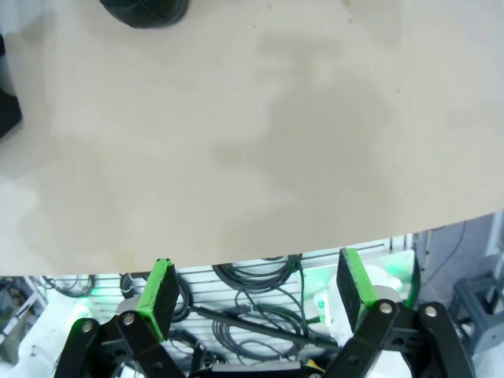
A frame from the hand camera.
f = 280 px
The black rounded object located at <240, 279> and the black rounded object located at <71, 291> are 20.4 inches apart.
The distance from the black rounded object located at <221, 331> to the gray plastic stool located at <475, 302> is 62.4 inches.
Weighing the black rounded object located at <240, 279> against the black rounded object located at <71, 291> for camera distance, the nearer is the black rounded object located at <240, 279>.
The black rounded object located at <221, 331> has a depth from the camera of 26.1 inches.
